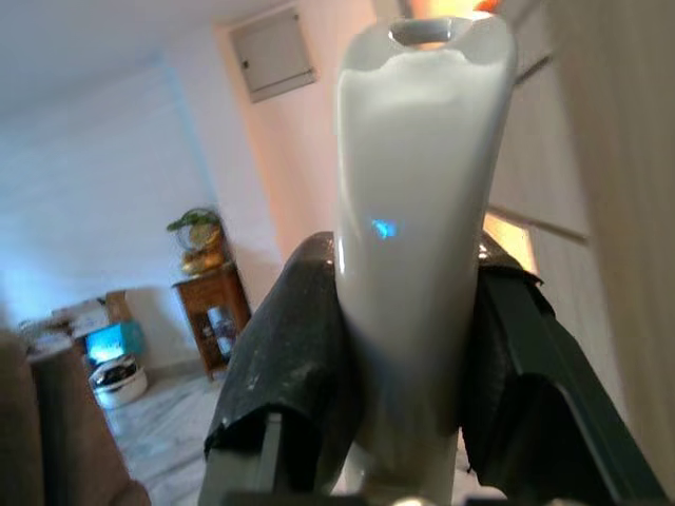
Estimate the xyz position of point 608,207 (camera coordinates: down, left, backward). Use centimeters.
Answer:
(-7.1, -48.2, -76.3)

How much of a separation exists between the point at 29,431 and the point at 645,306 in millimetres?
1235

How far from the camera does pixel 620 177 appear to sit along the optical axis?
2.498 feet

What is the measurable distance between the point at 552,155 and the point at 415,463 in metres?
0.97

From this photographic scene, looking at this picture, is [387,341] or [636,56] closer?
[387,341]

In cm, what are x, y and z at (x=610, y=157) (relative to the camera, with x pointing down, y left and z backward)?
(-16.0, -48.5, -76.2)

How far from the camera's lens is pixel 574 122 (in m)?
0.77

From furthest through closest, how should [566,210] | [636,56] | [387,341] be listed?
1. [566,210]
2. [636,56]
3. [387,341]

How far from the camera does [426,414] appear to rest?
0.07 m

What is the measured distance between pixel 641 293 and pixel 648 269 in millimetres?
45

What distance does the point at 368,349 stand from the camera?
0.206ft

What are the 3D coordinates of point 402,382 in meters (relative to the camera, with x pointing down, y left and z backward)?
(0.020, -0.010, -0.064)

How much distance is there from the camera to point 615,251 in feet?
2.51

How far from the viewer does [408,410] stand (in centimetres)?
6.6

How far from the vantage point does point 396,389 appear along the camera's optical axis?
0.212 feet

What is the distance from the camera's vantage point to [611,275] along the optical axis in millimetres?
766

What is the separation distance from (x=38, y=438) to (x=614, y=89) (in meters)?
1.33

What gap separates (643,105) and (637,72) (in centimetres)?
6.0

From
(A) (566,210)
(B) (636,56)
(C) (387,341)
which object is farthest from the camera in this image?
(A) (566,210)

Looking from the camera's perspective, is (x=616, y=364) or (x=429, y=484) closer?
(x=429, y=484)

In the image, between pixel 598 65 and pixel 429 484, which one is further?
pixel 598 65

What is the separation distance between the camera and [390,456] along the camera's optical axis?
0.07 m

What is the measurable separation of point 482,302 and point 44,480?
46.13 inches
